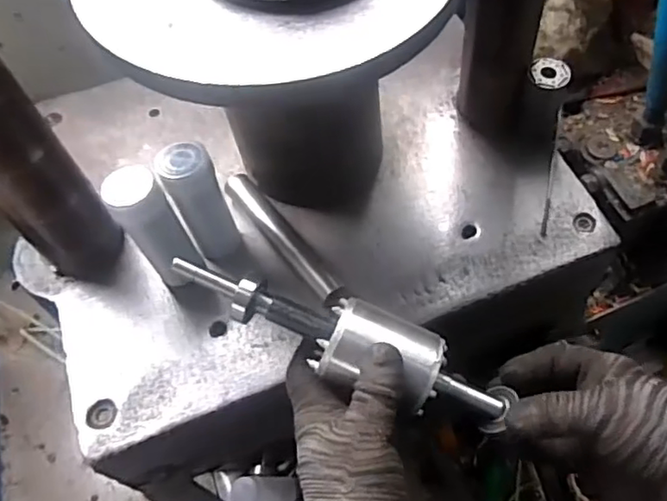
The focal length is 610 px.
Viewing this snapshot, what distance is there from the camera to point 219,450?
1.828 ft

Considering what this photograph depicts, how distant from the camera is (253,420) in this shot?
1.863 ft

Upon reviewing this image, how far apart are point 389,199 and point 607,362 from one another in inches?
9.54

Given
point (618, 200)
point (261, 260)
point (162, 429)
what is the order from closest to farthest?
point (162, 429) < point (261, 260) < point (618, 200)

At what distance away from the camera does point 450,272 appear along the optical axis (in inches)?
20.14

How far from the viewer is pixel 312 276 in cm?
49.7

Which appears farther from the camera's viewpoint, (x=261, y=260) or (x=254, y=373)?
(x=261, y=260)

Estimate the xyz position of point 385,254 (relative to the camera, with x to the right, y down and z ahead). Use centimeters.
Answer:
(4.7, 0.3, 52.6)

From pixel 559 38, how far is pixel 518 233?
305mm

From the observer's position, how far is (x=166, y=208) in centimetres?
47.2

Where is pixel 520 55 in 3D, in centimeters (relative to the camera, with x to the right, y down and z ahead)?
(16.5, -17.0, 51.4)

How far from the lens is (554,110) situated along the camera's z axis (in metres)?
0.536

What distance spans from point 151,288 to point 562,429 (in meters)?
0.349

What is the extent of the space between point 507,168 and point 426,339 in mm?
237

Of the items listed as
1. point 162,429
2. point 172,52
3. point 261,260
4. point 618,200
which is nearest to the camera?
point 172,52

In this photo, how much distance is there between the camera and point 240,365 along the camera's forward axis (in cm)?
49.3

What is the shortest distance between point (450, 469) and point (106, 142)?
53.8 cm

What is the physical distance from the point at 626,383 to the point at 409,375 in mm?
133

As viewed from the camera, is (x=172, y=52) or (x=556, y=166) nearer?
(x=172, y=52)

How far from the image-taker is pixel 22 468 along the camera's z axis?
35.67 inches

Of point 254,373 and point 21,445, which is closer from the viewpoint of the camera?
point 254,373

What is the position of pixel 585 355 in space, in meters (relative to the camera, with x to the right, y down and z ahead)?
(0.169, 0.070, 0.393)

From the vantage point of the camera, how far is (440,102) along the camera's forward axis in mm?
607
